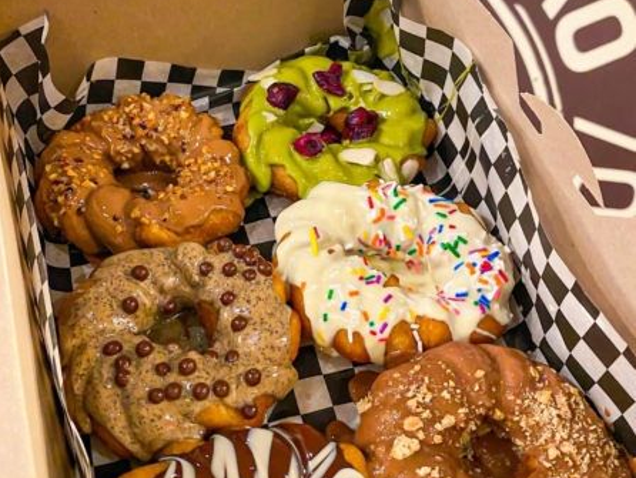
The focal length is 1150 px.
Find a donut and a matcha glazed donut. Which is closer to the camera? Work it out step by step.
Donut: pixel (170, 353), depth ≈ 43.8 cm
Matcha glazed donut: pixel (330, 127), depth ≈ 51.4 cm
Comparison: 43.8 < 51.4
Answer: donut
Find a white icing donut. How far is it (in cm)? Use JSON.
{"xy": [384, 247], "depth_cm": 47.5}
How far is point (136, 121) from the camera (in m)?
0.487
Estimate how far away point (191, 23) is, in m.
0.497
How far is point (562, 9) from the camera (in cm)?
47.0
